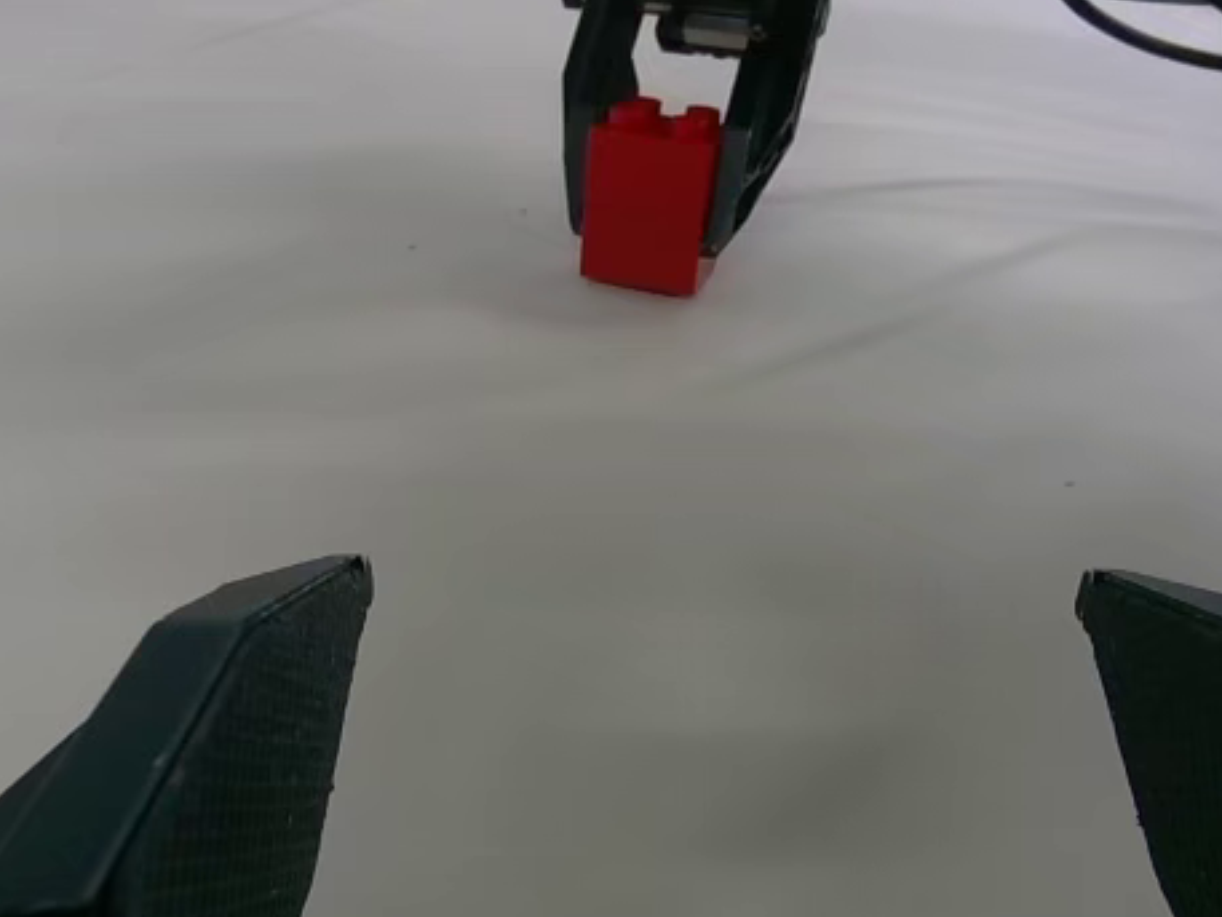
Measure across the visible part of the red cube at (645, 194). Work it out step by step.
Actual size ≈ 3.0 cm
Endpoints: (584, 184), (711, 206)
Size in the image = √((711 - 584)² + (206 - 184)²) = 129 px
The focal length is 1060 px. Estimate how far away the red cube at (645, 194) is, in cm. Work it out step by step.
Depth = focal length · actual size / size in the image = 1060 · 3.0 / 129 = 24.7 cm
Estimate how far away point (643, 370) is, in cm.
22.2
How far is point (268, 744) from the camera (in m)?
0.075
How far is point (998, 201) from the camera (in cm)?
32.8
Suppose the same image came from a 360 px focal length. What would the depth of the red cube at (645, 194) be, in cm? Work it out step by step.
Depth = focal length · actual size / size in the image = 360 · 3.0 / 129 = 8.4 cm
